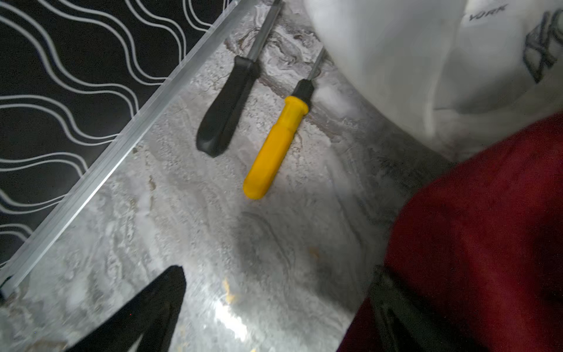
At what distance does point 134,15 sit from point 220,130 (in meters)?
0.121

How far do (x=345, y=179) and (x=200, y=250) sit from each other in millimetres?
116

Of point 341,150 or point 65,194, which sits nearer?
point 341,150

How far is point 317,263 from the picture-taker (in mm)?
132

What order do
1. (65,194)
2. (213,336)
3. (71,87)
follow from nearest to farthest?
1. (213,336)
2. (71,87)
3. (65,194)

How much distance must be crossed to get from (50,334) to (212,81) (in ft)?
0.729

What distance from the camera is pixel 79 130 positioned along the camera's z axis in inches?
6.69

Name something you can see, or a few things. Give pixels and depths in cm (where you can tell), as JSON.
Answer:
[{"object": "red cap", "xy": [488, 228]}, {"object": "yellow-handled screwdriver", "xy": [275, 146], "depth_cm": 13.9}]

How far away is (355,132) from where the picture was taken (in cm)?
14.7

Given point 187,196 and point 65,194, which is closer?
point 187,196

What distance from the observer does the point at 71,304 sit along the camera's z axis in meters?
0.150

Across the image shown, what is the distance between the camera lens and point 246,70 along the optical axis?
15.7 cm

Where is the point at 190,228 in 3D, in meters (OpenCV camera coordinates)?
(-0.066, 0.044, 0.149)

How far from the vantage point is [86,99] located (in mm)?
164

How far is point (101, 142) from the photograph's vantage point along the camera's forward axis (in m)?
0.185

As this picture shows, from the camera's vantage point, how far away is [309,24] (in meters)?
0.175

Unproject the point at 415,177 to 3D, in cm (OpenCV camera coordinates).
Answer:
(9.6, 0.7, 13.6)

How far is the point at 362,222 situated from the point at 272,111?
10.3 cm
